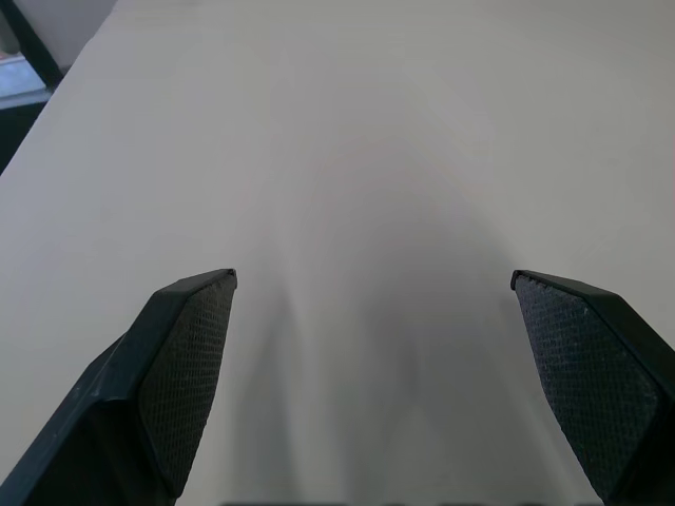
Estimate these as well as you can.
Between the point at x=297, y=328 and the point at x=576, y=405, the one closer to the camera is the point at x=576, y=405.
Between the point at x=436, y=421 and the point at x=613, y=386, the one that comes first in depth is the point at x=613, y=386.
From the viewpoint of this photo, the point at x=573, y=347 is 0.076 m away.
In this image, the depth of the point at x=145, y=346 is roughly 0.063 m.
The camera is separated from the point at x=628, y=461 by 0.061 m.
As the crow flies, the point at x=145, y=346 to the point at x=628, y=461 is 0.074 m.
